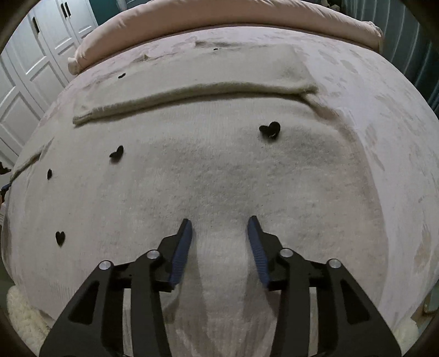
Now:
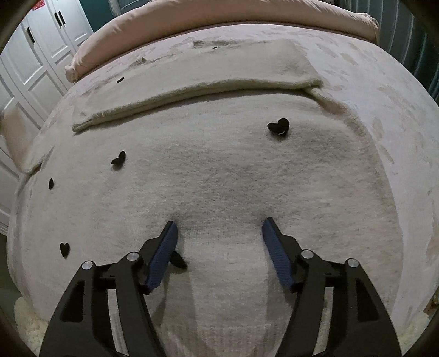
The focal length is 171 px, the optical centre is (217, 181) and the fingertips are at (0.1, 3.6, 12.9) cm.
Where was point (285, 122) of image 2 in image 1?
[277, 125]
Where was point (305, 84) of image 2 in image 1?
[300, 89]
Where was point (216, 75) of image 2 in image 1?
[216, 77]
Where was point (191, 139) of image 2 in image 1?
[187, 137]
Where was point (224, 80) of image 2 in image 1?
[222, 82]
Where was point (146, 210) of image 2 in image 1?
[142, 203]
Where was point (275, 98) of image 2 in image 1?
[270, 102]
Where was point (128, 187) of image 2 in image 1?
[125, 180]
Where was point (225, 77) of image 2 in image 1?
[224, 79]
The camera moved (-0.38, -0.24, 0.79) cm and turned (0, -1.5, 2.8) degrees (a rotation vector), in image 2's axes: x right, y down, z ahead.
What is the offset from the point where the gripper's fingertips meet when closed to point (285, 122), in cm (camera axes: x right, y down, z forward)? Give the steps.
In image 1: (277, 125)
Lens distortion: too large to triangulate
Depth by eye ≈ 15.0 cm
Right of the camera ≈ 6.7 cm
Down from the camera ≈ -5.9 cm
From the fingertips = (right, down, depth) − fingertips = (6.7, -5.9, 15.0) − (0.1, 3.6, 12.9) = (6.6, -9.5, 2.1) cm
Between the fingers? no
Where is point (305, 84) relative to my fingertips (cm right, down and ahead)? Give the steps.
In image 1: (300, 89)
Lens distortion: too large to triangulate
Depth by eye ≈ 17.2 cm
Right of the camera ≈ 11.3 cm
Down from the camera ≈ -12.6 cm
From the fingertips = (right, down, depth) − fingertips = (11.3, -12.6, 17.2) − (0.1, 3.6, 12.9) = (11.2, -16.2, 4.3) cm
Between the fingers? no
